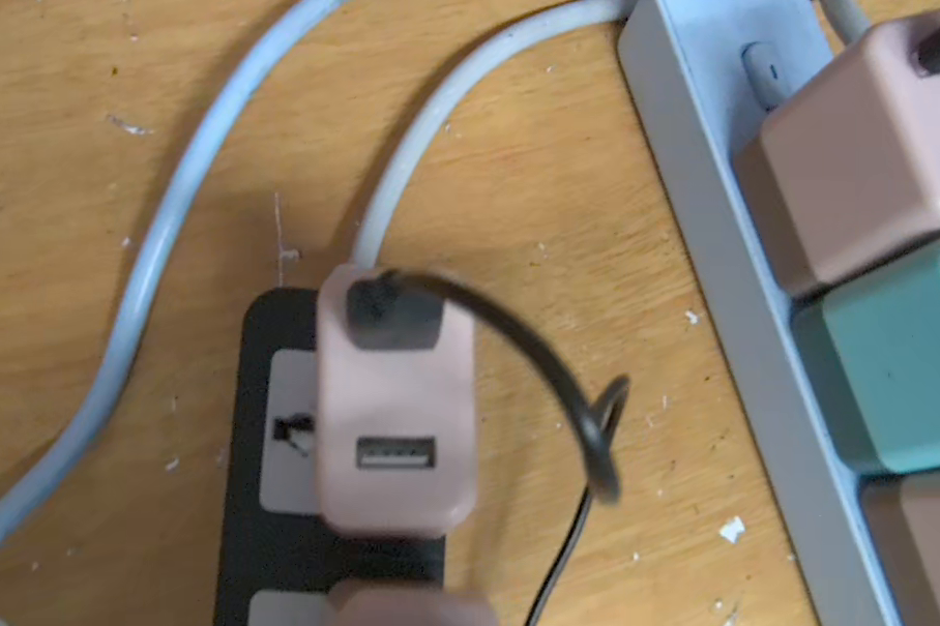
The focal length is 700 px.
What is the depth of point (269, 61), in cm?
18.8
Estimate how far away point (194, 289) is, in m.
0.19
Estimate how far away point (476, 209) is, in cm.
19.9
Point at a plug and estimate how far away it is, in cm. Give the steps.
Location: (886, 155)
Opposite edges: (834, 59), (916, 245)
Size in pixels = sqrt((916 - 834)^2 + (245 - 59)^2) = 203 px
True size ≈ 4.0 cm
Distance = focal length * true size / size in pixels = 700 * 4.0 / 203 = 13.8 cm
